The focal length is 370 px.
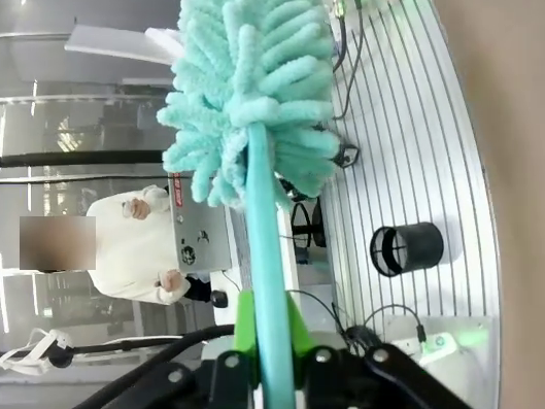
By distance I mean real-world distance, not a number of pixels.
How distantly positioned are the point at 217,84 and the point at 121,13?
130.19 inches

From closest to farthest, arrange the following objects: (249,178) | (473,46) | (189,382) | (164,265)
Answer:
(189,382)
(249,178)
(473,46)
(164,265)

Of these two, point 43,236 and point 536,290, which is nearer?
point 536,290

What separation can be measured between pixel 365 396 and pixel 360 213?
67.4 cm

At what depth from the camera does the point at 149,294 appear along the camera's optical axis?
1.458 m

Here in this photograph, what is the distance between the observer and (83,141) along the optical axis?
2407mm

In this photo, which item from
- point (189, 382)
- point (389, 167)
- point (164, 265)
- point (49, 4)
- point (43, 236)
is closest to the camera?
point (189, 382)

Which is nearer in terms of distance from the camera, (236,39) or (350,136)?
(236,39)

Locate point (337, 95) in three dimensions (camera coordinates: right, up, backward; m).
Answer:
(0.145, 0.242, -0.790)

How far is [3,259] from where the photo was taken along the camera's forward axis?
1972 mm

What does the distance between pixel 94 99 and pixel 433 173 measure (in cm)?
258.6

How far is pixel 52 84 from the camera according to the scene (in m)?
2.329

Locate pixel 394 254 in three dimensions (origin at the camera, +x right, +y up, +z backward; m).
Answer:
(0.194, -0.079, -0.563)

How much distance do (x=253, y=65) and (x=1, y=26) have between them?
10.619 feet

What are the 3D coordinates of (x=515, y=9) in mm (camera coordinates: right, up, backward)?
(261, 207, -295)

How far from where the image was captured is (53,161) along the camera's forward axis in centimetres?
41.1

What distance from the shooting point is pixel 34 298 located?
204.6cm

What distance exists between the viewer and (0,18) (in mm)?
2139

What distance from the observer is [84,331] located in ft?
7.168

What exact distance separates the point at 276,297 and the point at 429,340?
542 millimetres

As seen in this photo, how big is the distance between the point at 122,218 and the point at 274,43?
1398 millimetres

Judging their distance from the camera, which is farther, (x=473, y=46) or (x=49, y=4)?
(x=49, y=4)

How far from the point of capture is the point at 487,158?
1.168ft
